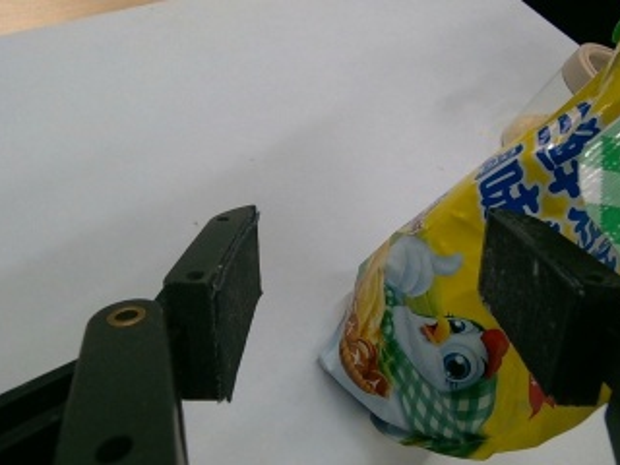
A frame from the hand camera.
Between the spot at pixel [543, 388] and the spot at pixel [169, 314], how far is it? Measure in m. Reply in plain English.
My estimate is 0.070 m.

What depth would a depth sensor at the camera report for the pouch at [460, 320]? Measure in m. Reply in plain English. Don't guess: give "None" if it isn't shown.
About 0.151 m.

